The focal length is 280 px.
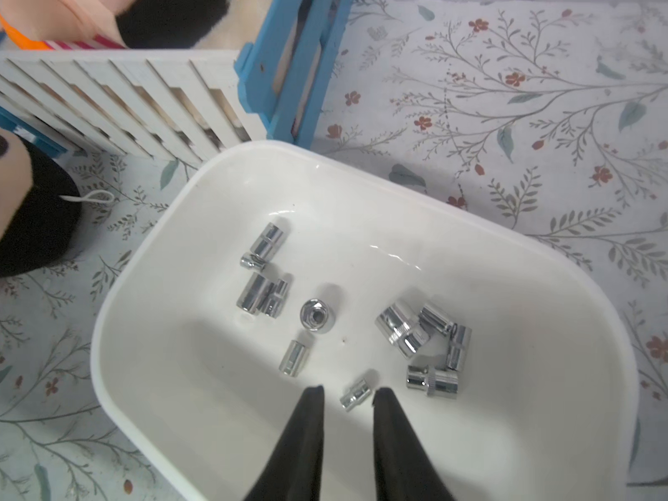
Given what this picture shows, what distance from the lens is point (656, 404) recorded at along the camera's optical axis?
0.151m

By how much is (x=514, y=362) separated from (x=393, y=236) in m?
0.104

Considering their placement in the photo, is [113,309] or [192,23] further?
[192,23]

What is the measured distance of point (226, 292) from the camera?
0.741 ft

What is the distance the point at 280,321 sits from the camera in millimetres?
209

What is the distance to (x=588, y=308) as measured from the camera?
0.401 feet

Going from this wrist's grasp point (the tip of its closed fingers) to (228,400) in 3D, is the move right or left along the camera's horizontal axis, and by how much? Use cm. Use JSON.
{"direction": "left", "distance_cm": 7.7}

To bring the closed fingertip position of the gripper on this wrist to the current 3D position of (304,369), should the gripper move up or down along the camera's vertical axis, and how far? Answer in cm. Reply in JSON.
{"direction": "down", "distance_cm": 2.7}

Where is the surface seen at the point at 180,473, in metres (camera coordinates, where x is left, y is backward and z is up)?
(0.068, -0.129, -0.092)

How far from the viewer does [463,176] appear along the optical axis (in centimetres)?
22.2

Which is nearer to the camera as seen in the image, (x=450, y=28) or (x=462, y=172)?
(x=462, y=172)

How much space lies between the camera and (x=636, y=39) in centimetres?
23.3

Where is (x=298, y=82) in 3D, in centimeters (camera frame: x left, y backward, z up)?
(2.8, -22.6, 12.7)

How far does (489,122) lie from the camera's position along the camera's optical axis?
9.17 inches

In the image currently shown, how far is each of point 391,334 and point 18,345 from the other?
0.316m

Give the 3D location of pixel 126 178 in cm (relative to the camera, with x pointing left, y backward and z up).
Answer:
(21.3, -29.7, 6.9)

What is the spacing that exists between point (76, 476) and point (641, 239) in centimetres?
41.7

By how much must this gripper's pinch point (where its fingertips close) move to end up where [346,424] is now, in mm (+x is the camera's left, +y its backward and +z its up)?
(-3, -83, -54)

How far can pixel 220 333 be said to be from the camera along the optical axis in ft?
0.709

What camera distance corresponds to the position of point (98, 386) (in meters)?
0.156

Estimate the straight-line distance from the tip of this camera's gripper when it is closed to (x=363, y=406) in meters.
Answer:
0.096

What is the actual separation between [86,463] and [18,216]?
0.181 m

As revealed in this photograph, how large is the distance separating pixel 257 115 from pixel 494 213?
0.184 m

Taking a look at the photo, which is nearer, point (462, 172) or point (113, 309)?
point (113, 309)

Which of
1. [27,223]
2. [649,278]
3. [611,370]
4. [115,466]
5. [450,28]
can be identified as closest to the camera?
[611,370]

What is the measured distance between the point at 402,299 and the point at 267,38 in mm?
180

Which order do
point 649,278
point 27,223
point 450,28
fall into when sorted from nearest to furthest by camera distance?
point 649,278, point 27,223, point 450,28
